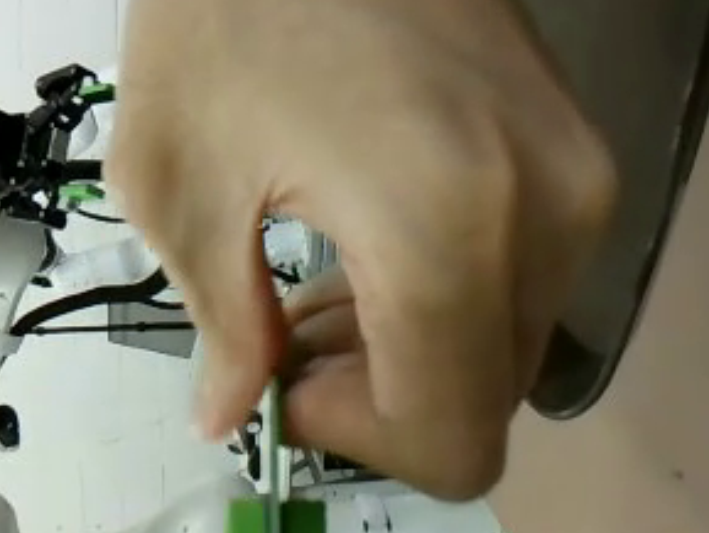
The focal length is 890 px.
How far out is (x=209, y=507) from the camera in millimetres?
1040

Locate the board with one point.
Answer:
[271,426]

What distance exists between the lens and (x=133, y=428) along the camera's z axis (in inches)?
130.09

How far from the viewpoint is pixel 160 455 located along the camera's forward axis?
3366mm

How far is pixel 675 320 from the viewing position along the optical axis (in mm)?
535

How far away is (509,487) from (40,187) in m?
0.505

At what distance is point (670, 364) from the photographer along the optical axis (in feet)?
1.764

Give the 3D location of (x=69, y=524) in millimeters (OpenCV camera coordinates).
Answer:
(-1144, 1044, 3350)

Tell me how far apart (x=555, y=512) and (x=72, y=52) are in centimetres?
266.9

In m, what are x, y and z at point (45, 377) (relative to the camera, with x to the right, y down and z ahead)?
(-1.159, 0.412, 3.168)

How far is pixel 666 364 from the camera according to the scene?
54.4cm

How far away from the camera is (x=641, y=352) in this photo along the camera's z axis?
1.871ft

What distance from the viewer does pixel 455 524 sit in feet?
3.456
